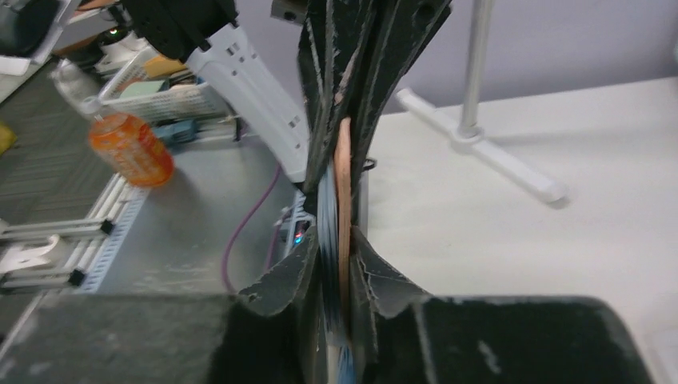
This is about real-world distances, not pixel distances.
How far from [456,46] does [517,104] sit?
0.16 metres

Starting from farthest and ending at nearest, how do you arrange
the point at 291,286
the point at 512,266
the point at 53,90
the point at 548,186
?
the point at 53,90, the point at 548,186, the point at 512,266, the point at 291,286

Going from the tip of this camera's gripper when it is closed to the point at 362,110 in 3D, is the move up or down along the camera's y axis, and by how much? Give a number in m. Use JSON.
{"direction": "up", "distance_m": 0.049}

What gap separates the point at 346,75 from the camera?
13.1cm

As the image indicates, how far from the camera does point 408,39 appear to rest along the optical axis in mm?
129

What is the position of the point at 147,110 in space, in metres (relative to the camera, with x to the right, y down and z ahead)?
(-0.465, -0.202, 0.842)

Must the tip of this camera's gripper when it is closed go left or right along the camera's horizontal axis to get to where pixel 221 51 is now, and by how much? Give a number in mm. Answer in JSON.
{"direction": "left", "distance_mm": 122}

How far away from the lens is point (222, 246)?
0.59 meters

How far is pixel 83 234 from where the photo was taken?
0.67 meters

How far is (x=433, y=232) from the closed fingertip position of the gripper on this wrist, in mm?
405

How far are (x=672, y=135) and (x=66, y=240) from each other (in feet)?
3.56

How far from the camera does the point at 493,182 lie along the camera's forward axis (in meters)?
0.56

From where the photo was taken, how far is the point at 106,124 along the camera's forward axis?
633 millimetres

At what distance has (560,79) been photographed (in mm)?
675

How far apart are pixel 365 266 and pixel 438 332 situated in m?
0.07

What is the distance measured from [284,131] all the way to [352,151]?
0.950 feet

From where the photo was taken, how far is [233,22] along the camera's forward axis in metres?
0.38

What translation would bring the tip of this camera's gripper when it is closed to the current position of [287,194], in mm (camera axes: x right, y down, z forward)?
(-90, -14, 488)

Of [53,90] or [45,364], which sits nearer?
[45,364]

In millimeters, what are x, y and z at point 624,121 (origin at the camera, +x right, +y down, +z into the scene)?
(483, -121, 577)

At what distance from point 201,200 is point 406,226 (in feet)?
1.32

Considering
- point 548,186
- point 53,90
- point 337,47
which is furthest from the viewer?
point 53,90

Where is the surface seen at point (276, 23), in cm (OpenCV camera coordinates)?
(-11.4, -31.6, 64.1)

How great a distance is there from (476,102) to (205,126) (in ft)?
2.02

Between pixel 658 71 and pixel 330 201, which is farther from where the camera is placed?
pixel 658 71

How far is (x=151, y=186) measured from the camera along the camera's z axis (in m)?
0.73

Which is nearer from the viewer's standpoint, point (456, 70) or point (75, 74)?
point (456, 70)
